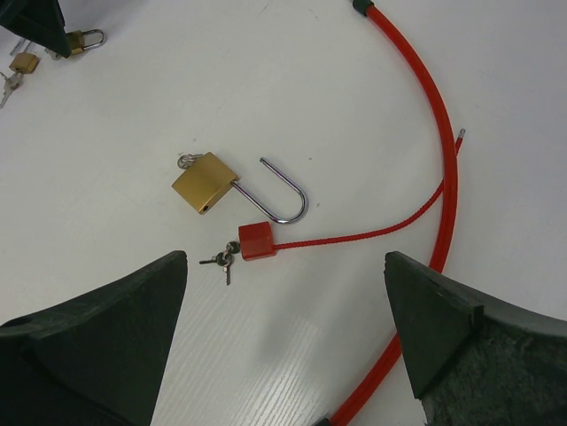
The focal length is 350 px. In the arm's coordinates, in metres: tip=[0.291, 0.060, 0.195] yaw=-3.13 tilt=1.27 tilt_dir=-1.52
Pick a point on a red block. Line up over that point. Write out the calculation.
Red block: at (257, 239)
Where the gripper would land: (310, 313)
Gap right in the image ≈ -0.048 m
Gap up in the image ≈ 0.069 m
Image right, in the arm's axes = (cos(yaw), sin(yaw)) = (cos(-3.13), sin(-3.13)) = (-1.000, -0.012)
Image up, in the arm's axes = (-sin(yaw), cos(yaw)) = (0.012, -1.000)
Move = gap right · image right + gap up · image up = -0.048 · (-1.000, -0.012) + 0.069 · (0.012, -1.000) = (0.049, -0.068) m
Goal = tip + move = (0.291, 0.060) + (0.049, -0.068) = (0.340, -0.008) m
Length of the move = √(0.049² + (-0.068)²) = 0.084 m
Lined up already (within 0.02 m)? 0.084 ≥ 0.02, so no
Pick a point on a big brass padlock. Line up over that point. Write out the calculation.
Big brass padlock: at (204, 184)
Where the gripper would land: (310, 313)
Gap right in the image ≈ -0.107 m
Gap up in the image ≈ 0.131 m
Image right, in the arm's axes = (cos(yaw), sin(yaw)) = (cos(-3.13), sin(-3.13)) = (-1.000, -0.012)
Image up, in the arm's axes = (-sin(yaw), cos(yaw)) = (0.012, -1.000)
Move = gap right · image right + gap up · image up = -0.107 · (-1.000, -0.012) + 0.131 · (0.012, -1.000) = (0.109, -0.130) m
Goal = tip + move = (0.291, 0.060) + (0.109, -0.130) = (0.400, -0.070) m
Length of the move = √(0.109² + (-0.130)²) = 0.170 m
Lined up already (within 0.02 m)? 0.170 ≥ 0.02, so no
